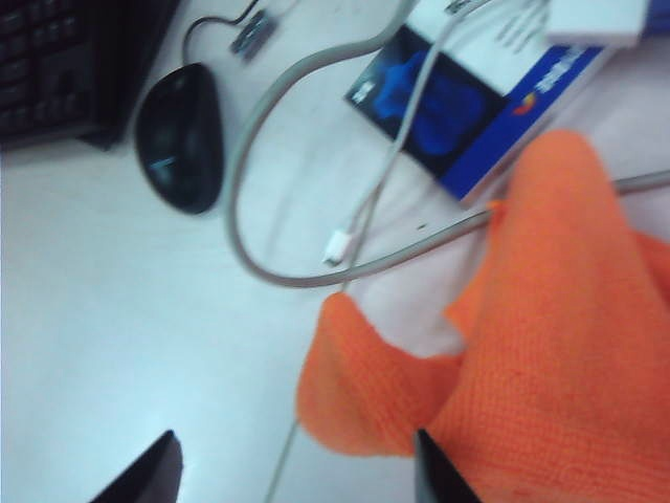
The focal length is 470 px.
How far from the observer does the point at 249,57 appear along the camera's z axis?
13.63 inches

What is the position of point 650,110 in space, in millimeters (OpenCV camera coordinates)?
(150, -68, 232)

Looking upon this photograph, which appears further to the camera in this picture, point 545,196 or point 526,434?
point 545,196

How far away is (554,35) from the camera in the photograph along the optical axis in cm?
22.2

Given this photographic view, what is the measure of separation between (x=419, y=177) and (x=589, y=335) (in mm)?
138

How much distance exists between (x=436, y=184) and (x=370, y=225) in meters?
0.046

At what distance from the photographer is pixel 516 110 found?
23.8 cm

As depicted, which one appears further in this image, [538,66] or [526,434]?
[538,66]

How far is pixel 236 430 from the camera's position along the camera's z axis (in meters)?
0.316

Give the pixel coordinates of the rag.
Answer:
(555, 335)

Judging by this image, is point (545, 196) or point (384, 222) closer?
point (545, 196)

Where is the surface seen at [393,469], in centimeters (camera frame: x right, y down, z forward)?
(2.9, 12.3, 26.7)

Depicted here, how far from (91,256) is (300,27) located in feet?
0.815

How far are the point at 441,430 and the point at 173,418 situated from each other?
0.861 feet

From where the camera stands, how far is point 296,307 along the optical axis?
30.6cm

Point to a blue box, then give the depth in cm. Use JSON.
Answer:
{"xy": [461, 105], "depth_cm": 25.0}

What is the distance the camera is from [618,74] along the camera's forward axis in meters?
0.240

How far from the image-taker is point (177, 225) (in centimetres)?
35.9

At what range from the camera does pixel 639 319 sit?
0.178 metres
